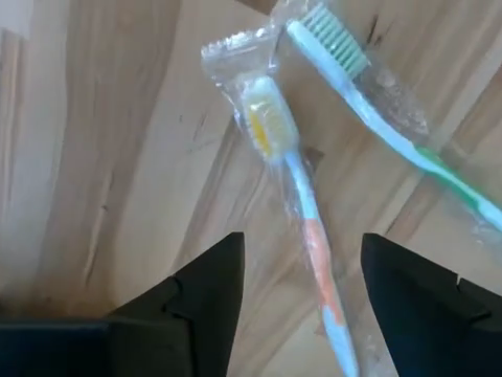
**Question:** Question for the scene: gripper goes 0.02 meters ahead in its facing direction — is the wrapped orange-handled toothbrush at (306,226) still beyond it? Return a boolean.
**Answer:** true

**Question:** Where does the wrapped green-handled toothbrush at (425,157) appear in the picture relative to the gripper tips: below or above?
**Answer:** In the picture, the wrapped green-handled toothbrush at (425,157) is above the gripper tips.

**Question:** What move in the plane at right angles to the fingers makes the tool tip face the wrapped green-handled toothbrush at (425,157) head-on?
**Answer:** The offset is 0.051 meters right and 0.022 meters up.

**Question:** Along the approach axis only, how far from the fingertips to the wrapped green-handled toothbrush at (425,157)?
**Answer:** Something like 0.034 meters.

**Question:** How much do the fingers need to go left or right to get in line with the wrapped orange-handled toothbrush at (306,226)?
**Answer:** Should be 0.007 meters right.

